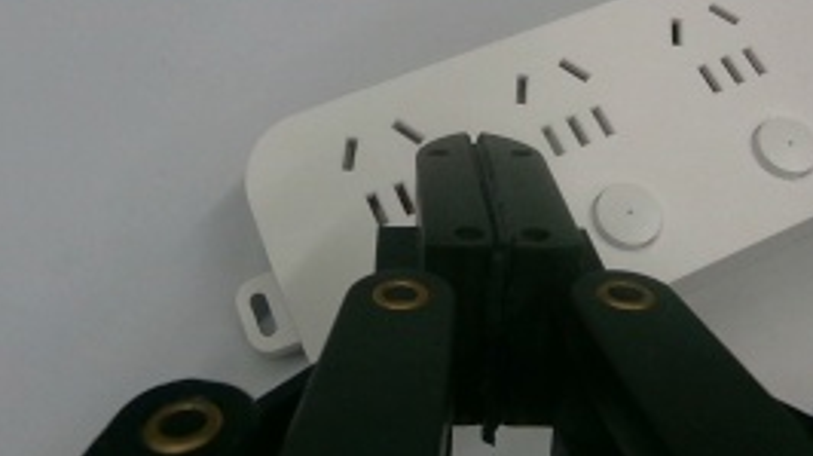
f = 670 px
A person stands in front of the camera, facing it. Which of their hands, left or right, is farther from the button located at (628, 212)?

right

If you convert top-origin pixel y to y-up coordinates using y' = height - y, which has the smaller y', the power strip located at (732, 99) or the button located at (628, 212)?

the button

Suppose the button located at (628, 212) gets flicked horizontally so it leaves the picture as soon as possible. Does it go right or left?

right

